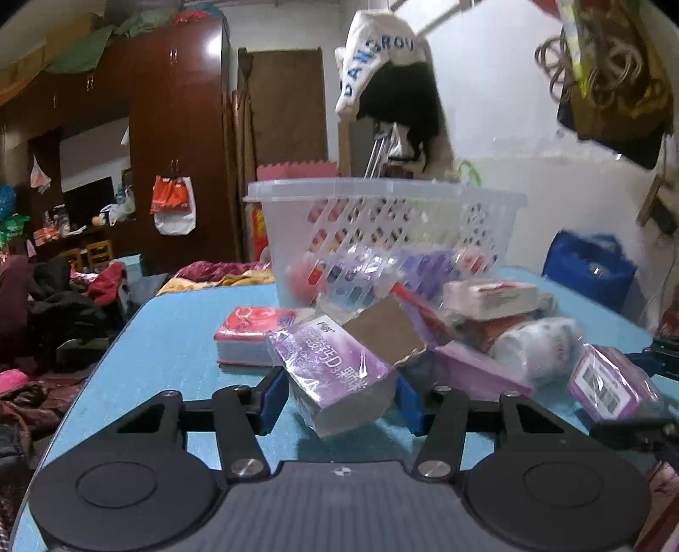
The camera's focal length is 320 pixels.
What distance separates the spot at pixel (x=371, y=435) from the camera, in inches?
6.5 inches
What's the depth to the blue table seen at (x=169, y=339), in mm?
262 millimetres
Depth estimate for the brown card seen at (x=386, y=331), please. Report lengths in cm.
17.0 centimetres
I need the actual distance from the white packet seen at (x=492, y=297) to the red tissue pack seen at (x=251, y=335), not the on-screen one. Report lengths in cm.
18.3 centimetres
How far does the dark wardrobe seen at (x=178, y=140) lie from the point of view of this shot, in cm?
190.0 centimetres
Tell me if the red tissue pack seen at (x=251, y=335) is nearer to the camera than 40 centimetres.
Yes
